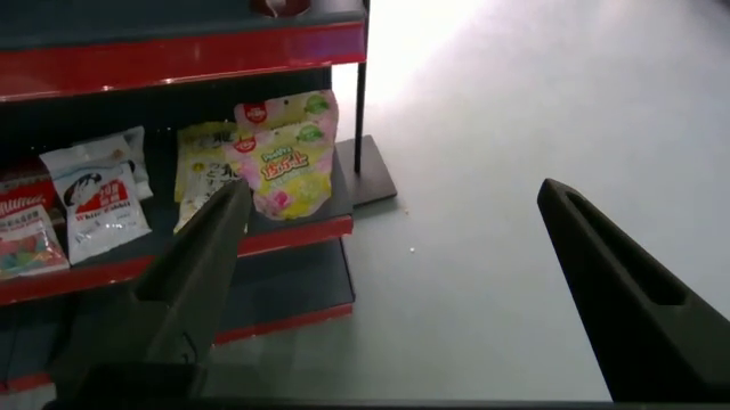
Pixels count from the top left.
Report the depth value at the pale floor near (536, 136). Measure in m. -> roughly 1.56 m
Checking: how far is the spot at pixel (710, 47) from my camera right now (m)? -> roughly 1.95 m
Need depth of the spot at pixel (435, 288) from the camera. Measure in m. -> roughly 1.22 m
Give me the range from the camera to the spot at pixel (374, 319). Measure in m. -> roughly 1.16 m
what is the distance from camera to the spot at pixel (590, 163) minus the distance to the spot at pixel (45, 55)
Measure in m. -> roughly 1.19 m
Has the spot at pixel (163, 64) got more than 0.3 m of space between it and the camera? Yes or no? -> yes
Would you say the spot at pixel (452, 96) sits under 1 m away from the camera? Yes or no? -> no
